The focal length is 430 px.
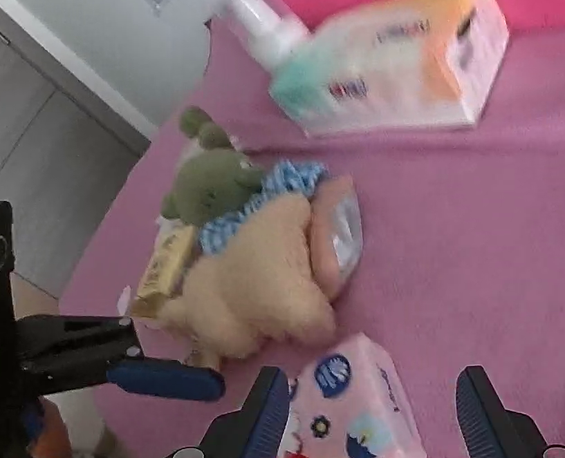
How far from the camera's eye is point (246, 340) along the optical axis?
0.664ft

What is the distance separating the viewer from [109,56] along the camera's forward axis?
1220mm

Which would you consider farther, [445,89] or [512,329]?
[445,89]

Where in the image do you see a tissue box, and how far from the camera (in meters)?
[399,72], 0.192 meters

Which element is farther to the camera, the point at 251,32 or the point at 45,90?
the point at 45,90

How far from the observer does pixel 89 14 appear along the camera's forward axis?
102.1 centimetres

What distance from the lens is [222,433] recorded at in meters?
0.087

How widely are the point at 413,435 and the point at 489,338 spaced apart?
0.146ft

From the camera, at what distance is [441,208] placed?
0.609 ft

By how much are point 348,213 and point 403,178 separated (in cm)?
3.6

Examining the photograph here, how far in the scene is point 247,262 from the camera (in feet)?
0.591

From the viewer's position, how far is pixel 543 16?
197 mm

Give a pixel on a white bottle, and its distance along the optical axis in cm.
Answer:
[267,31], 28.0 cm

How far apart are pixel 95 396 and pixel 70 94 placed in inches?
53.64

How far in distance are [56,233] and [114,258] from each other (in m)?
1.142

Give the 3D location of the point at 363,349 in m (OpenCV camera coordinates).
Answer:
(0.028, 0.042, 0.143)

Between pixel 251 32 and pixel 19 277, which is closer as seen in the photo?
pixel 251 32

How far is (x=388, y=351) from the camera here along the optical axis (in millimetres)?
163

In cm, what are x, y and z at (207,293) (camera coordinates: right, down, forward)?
(-3.7, 3.0, 20.5)
